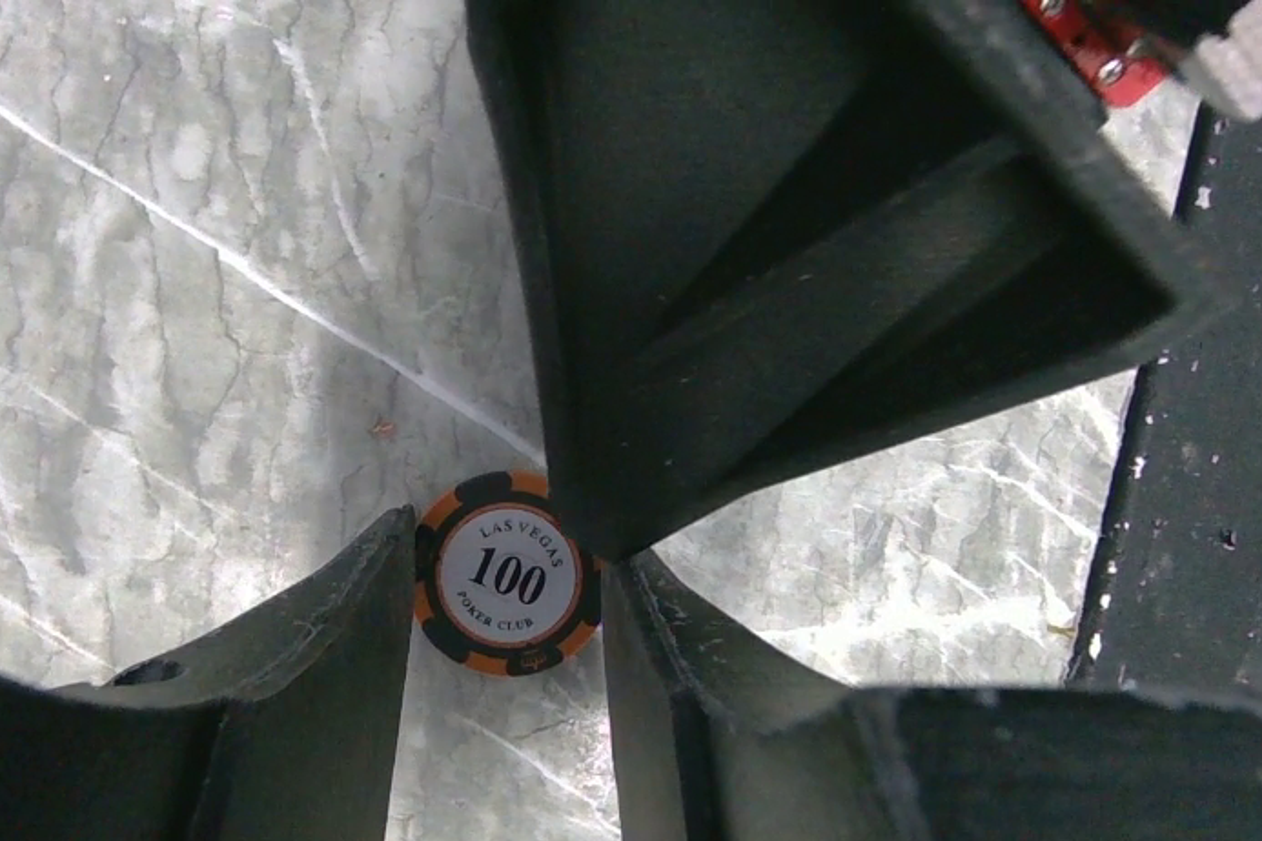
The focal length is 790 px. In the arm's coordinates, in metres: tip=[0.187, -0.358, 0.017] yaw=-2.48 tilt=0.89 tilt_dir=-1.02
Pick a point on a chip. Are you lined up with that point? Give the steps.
Chip: at (505, 574)
Where the gripper would land if lowered vertically: (511, 533)
Error right in the image ≈ -0.001 m
Error up in the image ≈ -0.008 m
Image right, in the arm's axes = (cos(yaw), sin(yaw)) = (cos(-2.48), sin(-2.48)) = (-0.789, -0.614)
Image up, in the arm's axes = (-sin(yaw), cos(yaw)) = (0.614, -0.789)
Move = error right · image right + error up · image up = -0.001 · (-0.789, -0.614) + (-0.008) · (0.614, -0.789) = (-0.004, 0.007) m
Target = tip + move = (0.187, -0.358) + (-0.004, 0.007) = (0.183, -0.351) m
Length of the move = √((-0.004)² + 0.007²) = 0.008 m
Lined up (within 0.02 m)? 0.008 < 0.02, so yes
